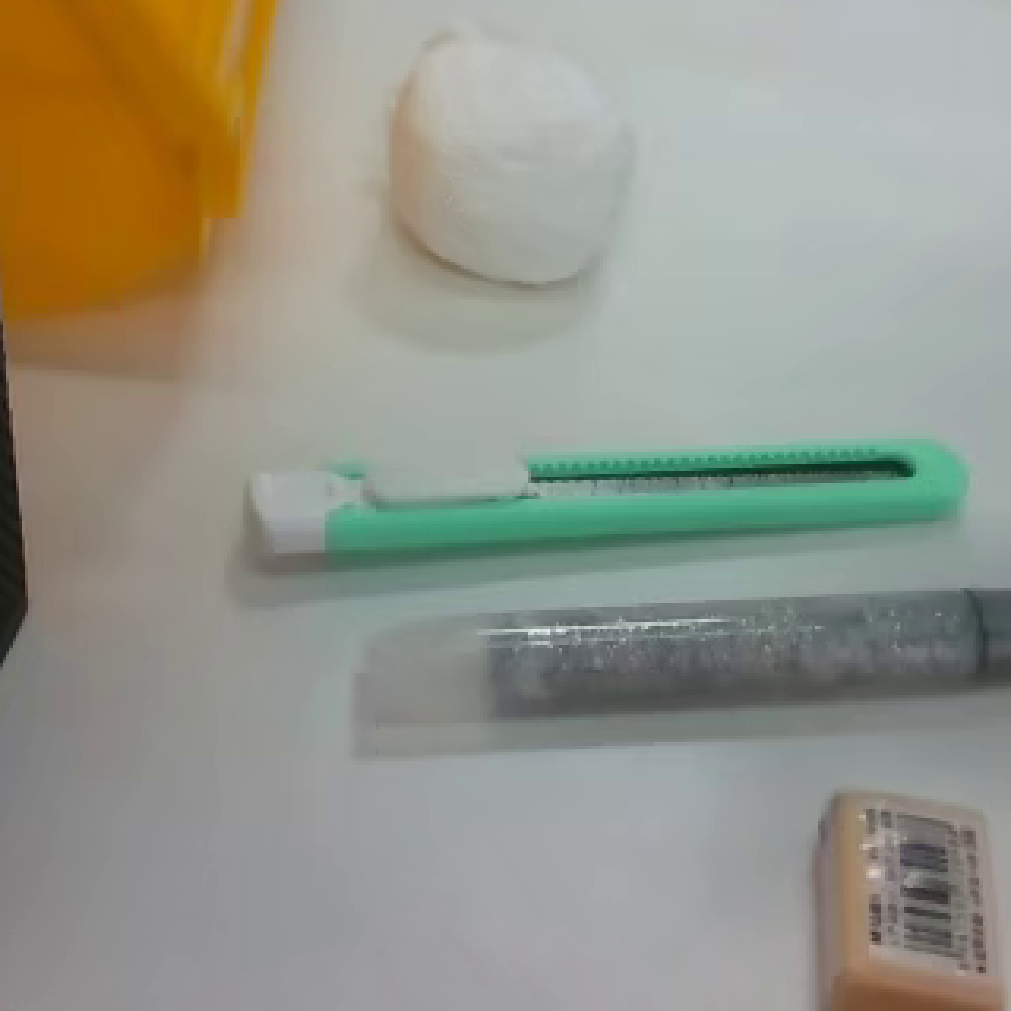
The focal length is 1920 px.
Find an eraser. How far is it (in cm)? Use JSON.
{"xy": [905, 873], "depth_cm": 27.1}
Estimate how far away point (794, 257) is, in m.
0.397
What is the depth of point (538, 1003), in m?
0.270
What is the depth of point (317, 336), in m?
0.371
